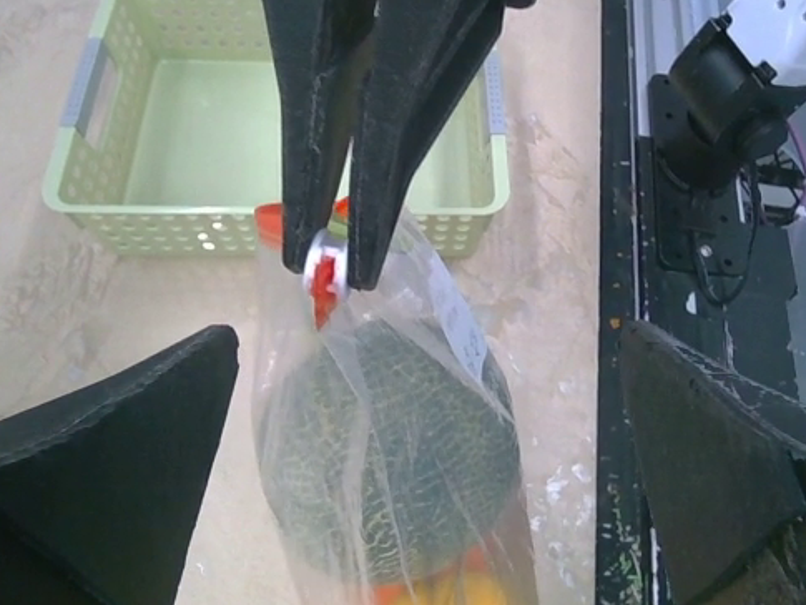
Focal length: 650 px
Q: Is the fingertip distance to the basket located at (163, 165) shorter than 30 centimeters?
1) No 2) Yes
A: 1
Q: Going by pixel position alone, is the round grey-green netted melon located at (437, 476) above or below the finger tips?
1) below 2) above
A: 1
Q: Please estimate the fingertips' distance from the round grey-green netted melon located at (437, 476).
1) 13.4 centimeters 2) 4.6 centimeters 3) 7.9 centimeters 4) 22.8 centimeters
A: 1
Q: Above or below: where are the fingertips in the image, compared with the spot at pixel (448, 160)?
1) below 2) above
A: 1
